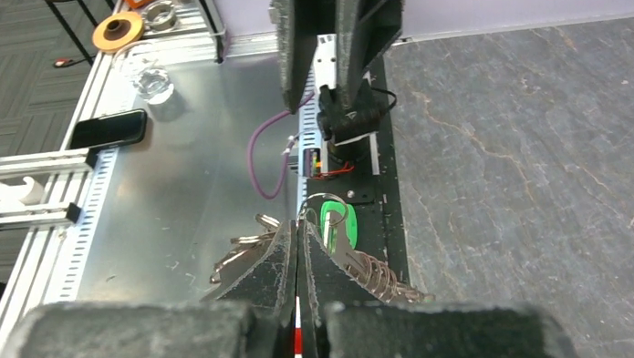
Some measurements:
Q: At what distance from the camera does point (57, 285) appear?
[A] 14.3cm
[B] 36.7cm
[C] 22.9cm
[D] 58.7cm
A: D
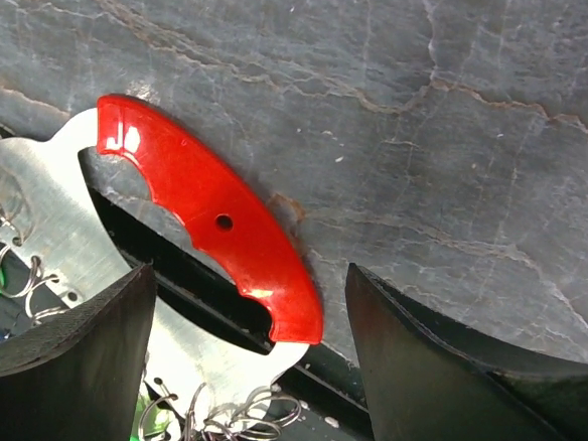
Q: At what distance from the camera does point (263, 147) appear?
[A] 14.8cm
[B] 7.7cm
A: A
